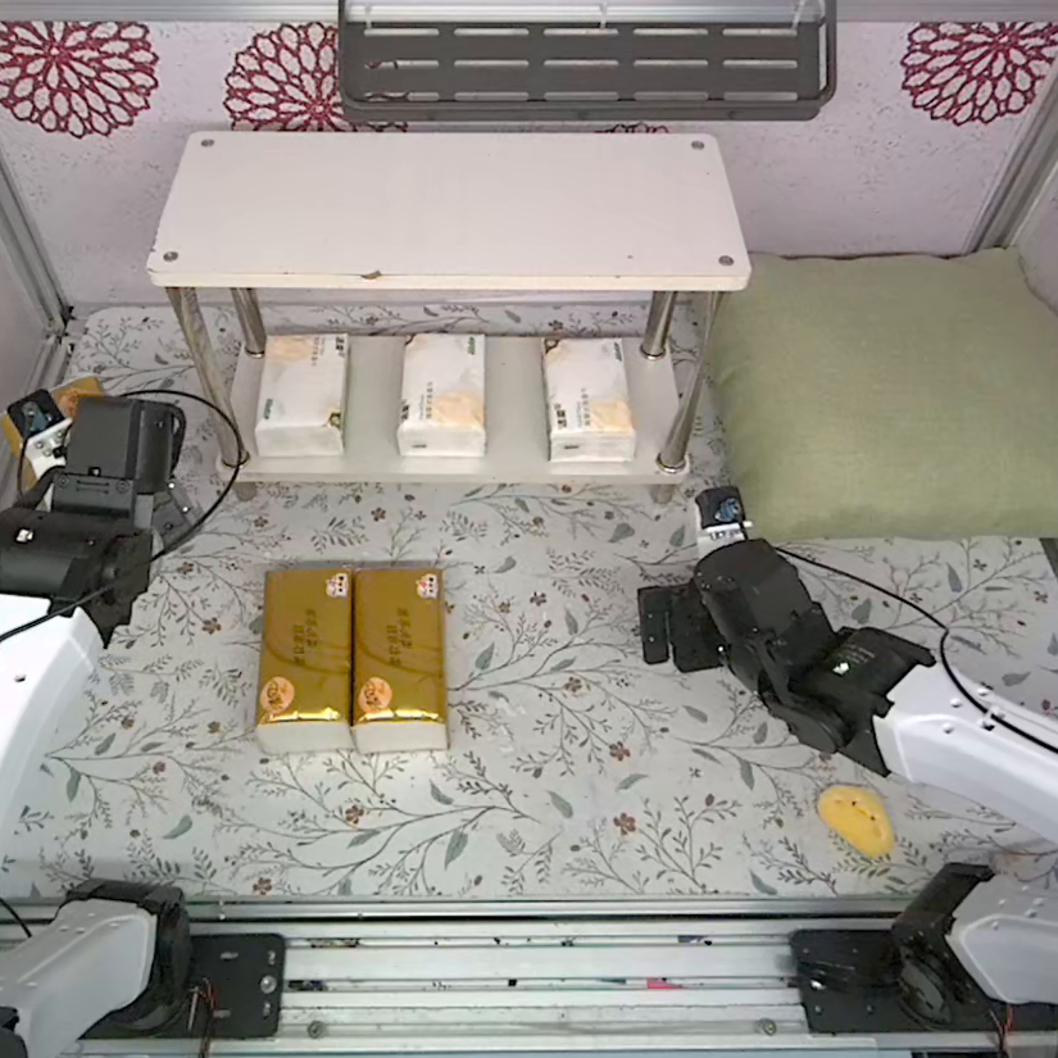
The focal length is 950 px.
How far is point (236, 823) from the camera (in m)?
0.837
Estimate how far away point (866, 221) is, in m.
1.191
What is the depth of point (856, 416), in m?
0.962
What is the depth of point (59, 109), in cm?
105.5
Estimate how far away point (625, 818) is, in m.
0.843
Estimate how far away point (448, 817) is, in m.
0.845
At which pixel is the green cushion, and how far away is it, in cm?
(866, 398), 98.2 cm
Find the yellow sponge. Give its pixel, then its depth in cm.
(861, 816), 82.0 cm
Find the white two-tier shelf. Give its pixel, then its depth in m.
(393, 308), 1.249 m
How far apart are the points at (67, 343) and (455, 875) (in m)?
0.820
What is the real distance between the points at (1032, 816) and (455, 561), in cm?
58.4
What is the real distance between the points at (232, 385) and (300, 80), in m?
0.346
